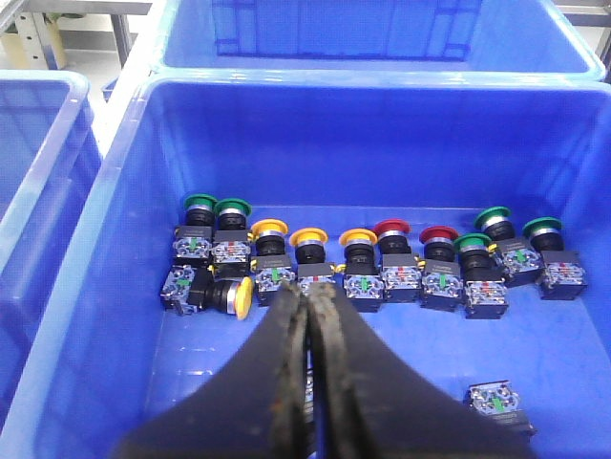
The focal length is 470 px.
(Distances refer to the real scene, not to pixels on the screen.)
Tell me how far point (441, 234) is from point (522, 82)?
0.509 ft

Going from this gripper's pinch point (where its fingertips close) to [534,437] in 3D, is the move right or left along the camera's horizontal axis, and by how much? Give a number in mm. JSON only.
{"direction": "right", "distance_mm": 177}

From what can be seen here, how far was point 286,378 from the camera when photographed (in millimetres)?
72

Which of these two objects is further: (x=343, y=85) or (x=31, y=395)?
(x=343, y=85)

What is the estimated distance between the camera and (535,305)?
44.9 centimetres

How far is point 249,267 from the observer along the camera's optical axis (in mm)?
441

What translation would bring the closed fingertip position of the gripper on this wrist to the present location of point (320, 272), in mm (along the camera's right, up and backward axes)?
(13, -24, -316)

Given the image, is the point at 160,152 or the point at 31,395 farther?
the point at 160,152

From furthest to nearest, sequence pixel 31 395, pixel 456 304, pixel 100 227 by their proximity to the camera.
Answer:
pixel 456 304, pixel 100 227, pixel 31 395

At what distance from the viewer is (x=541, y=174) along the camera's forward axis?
0.491m

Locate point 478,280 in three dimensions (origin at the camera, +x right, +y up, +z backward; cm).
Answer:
(15.8, -6.5, -43.4)

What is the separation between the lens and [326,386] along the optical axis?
0.281 ft

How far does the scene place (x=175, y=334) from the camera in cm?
41.2

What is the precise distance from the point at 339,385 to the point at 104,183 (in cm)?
28.7

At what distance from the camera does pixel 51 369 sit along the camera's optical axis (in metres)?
0.236

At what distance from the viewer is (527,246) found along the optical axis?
45.8 cm

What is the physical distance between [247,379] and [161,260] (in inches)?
14.38

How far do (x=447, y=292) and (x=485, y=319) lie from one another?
47mm

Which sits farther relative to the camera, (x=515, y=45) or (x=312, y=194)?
(x=515, y=45)

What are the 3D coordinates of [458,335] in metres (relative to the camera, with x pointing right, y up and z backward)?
(0.137, -0.113, -0.426)

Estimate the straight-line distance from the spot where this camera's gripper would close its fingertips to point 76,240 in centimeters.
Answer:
21.6

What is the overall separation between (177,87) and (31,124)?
0.463ft

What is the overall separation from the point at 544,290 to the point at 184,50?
17.40 inches

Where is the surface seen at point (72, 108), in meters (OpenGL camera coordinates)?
(-0.184, 0.079, -0.372)

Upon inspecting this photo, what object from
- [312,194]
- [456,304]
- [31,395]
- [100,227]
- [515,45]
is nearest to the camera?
[31,395]

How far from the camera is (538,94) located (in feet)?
1.372

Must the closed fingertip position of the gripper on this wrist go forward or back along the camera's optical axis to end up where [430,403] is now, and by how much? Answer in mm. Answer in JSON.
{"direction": "back", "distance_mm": 53}
